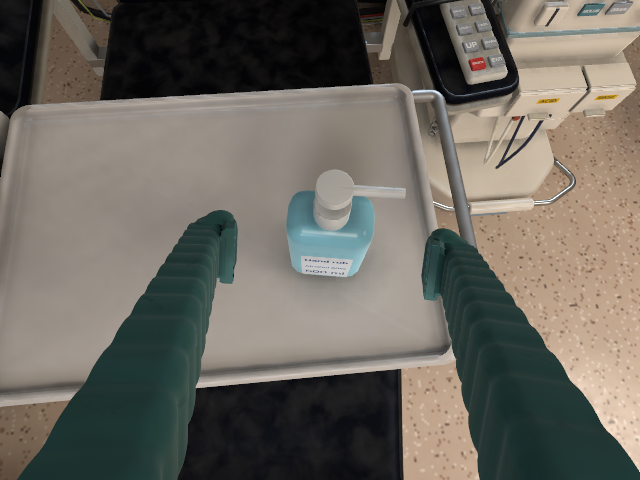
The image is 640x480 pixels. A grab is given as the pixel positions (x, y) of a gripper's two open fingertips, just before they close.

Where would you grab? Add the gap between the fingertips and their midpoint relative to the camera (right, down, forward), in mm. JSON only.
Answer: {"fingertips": [[346, 164], [347, 244]], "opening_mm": 67, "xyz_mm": [21, -29, 316]}

